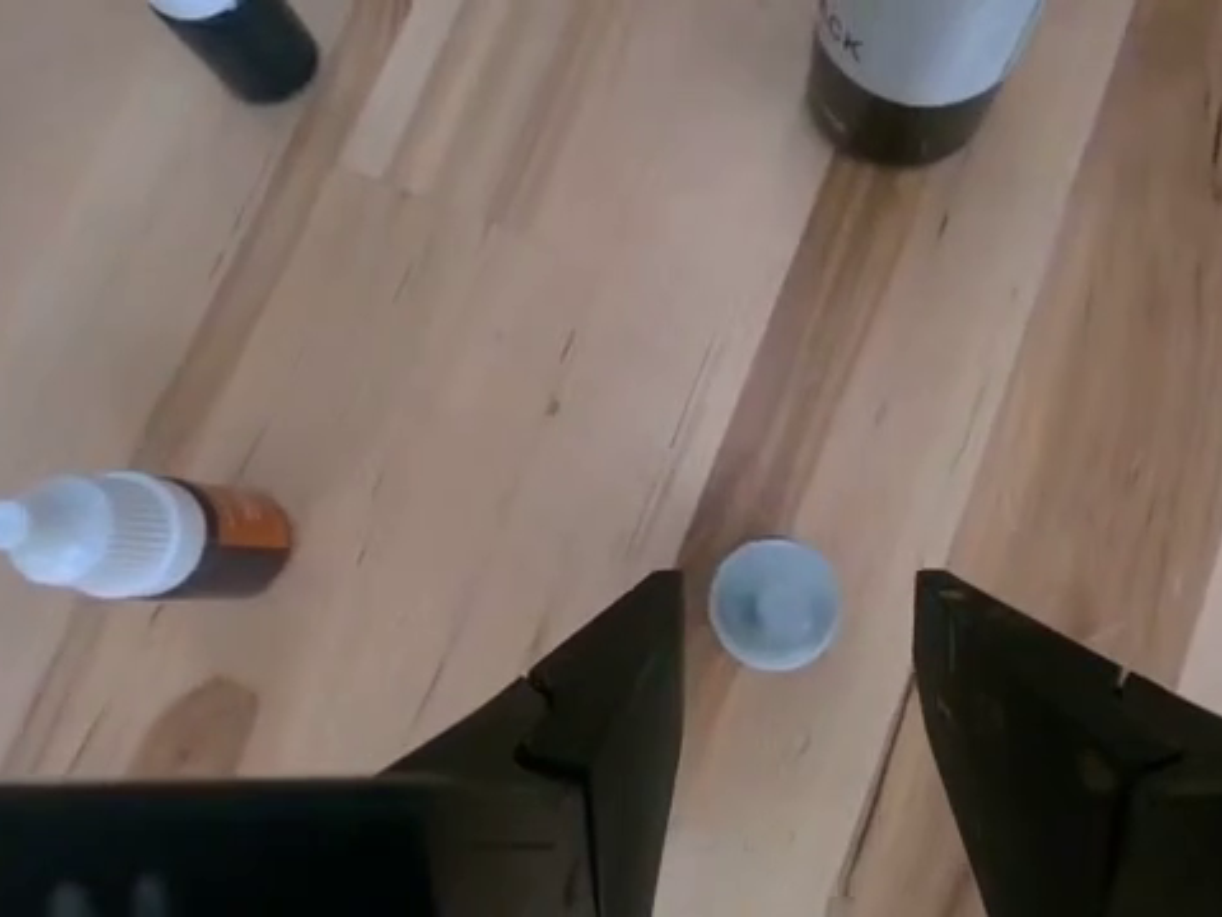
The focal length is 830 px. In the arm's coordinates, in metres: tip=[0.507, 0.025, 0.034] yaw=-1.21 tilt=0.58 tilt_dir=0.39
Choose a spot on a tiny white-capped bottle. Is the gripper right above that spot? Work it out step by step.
Tiny white-capped bottle: at (775, 604)
Going straight down, the gripper lands at: (808, 600)
Error right in the image ≈ -0.005 m
Error up in the image ≈ -0.001 m
Image right, in the arm's axes = (cos(yaw), sin(yaw)) = (cos(-1.21), sin(-1.21)) = (0.353, -0.936)
Image up, in the arm's axes = (-sin(yaw), cos(yaw)) = (0.936, 0.353)
Move = error right × image right + error up × image up = -0.005 × (0.353, -0.936) + (-0.001) × (0.936, 0.353) = (-0.003, 0.004) m
New position = tip + move = (0.507, 0.025) + (-0.003, 0.004) = (0.504, 0.029) m
Length of the move = √((-0.003)² + 0.004²) = 0.005 m
Lined up (within 0.02 m)? 0.005 < 0.02, so yes
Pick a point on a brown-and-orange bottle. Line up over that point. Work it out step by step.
Brown-and-orange bottle: at (136, 541)
Going straight down, the gripper lands at: (808, 600)
Error right in the image ≈ -0.091 m
Error up in the image ≈ 0.008 m
Image right, in the arm's axes = (cos(yaw), sin(yaw)) = (cos(-1.21), sin(-1.21)) = (0.353, -0.936)
Image up, in the arm's axes = (-sin(yaw), cos(yaw)) = (0.936, 0.353)
Move = error right × image right + error up × image up = -0.091 × (0.353, -0.936) + 0.008 × (0.936, 0.353) = (-0.025, 0.088) m
New position = tip + move = (0.507, 0.025) + (-0.025, 0.088) = (0.482, 0.113) m
Length of the move = √((-0.025)² + 0.088²) = 0.091 m
Lined up already (within 0.02 m)? 0.091 ≥ 0.02, so no
